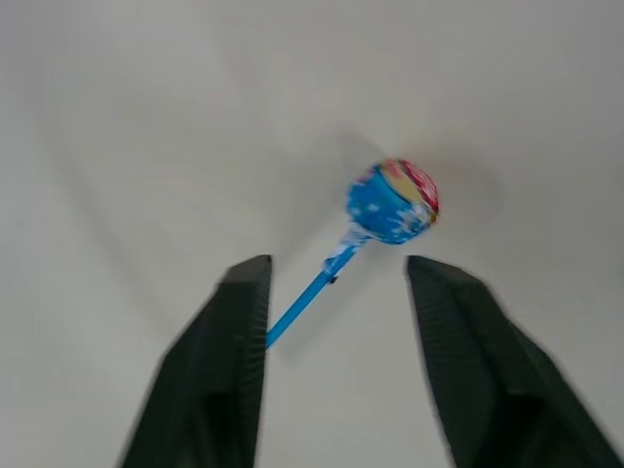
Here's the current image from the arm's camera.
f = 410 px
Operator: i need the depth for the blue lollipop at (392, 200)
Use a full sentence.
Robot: Judging by eye, the blue lollipop at (392, 200) is 4.5 inches from the camera.
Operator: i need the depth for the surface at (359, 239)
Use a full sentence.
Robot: Judging by eye, the surface at (359, 239) is 4.9 inches from the camera.
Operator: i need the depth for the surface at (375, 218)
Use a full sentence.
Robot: Judging by eye, the surface at (375, 218) is 4.6 inches from the camera.
